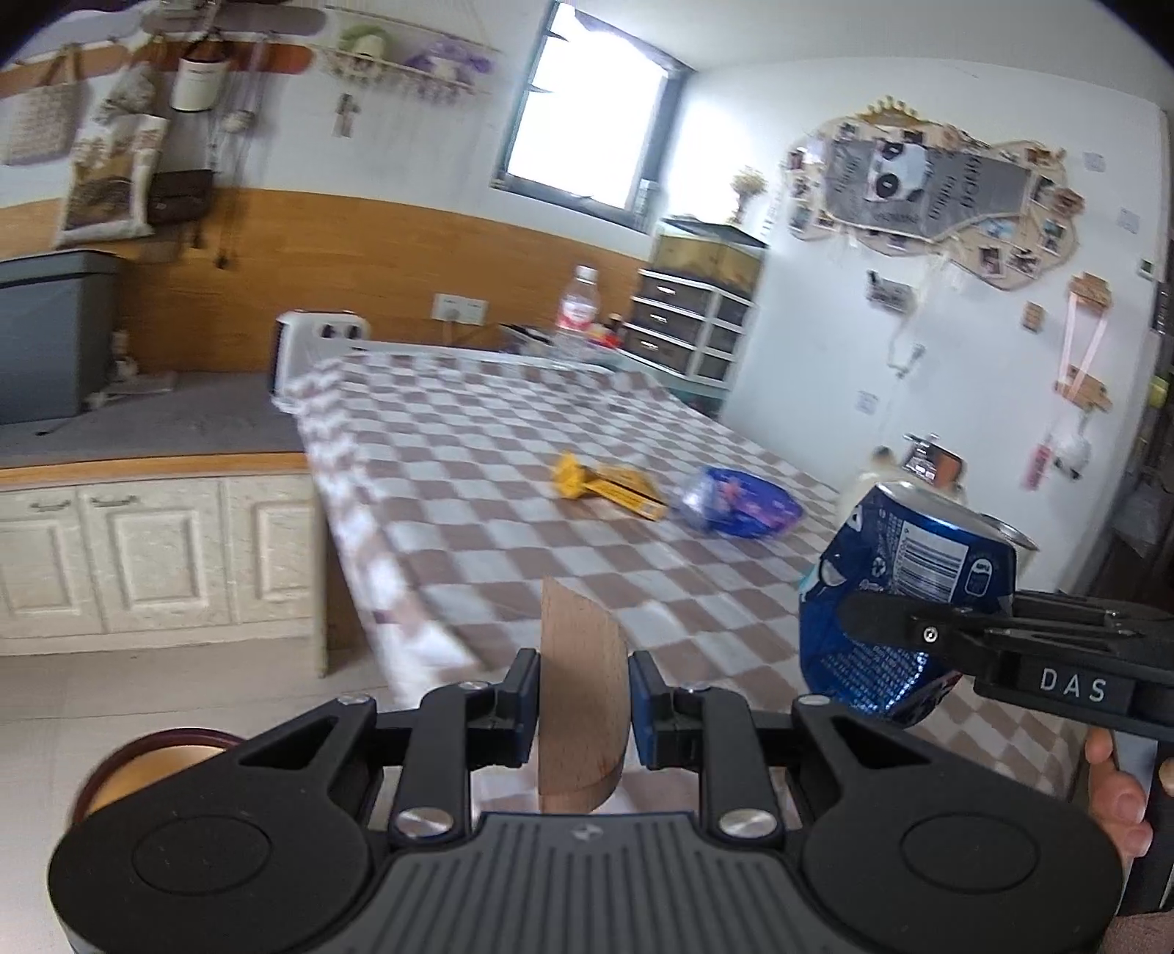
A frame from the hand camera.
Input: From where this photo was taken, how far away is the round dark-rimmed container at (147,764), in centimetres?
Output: 36.1 cm.
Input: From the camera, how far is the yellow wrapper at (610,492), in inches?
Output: 19.1 in.
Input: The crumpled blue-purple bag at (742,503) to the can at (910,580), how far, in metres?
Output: 0.327 m.
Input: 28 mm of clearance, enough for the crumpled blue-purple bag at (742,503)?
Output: No.
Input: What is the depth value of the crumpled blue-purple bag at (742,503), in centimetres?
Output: 50.0 cm.
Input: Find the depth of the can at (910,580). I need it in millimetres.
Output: 177 mm.
